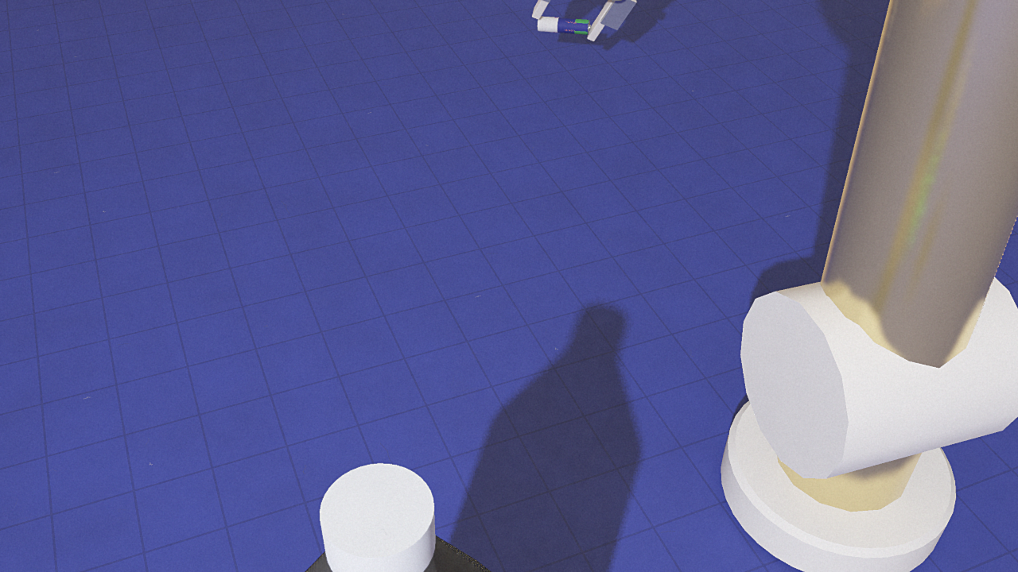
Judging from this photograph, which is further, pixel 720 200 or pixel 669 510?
pixel 720 200

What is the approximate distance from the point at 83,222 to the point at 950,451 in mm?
714

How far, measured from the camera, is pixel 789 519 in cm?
59.2

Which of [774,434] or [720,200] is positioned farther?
[720,200]

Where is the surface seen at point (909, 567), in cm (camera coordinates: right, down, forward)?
(24.4, 17.2, 59.8)

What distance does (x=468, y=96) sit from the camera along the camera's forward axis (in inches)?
40.18

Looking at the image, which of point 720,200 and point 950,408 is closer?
point 950,408

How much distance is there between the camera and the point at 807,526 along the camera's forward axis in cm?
58.8

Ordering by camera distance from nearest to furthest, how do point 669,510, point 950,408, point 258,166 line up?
point 950,408 < point 669,510 < point 258,166

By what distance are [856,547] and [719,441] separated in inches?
5.01

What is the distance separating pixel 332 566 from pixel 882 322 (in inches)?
13.71

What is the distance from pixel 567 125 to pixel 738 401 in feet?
1.258

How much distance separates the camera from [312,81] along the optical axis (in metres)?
1.036

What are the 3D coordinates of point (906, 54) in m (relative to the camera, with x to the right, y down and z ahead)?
(0.178, -0.104, 0.438)

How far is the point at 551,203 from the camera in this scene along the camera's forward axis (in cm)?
88.4

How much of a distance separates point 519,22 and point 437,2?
110 millimetres

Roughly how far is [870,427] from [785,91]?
0.611 m

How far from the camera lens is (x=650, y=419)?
0.694 meters

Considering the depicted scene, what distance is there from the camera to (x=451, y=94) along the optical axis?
1.023 meters

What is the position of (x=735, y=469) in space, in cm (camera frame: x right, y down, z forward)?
(14.4, 11.6, 62.2)

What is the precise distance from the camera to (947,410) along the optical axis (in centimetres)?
52.7

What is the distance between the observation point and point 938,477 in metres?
0.618

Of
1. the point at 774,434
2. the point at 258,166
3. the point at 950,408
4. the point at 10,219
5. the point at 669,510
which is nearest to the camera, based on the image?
the point at 950,408
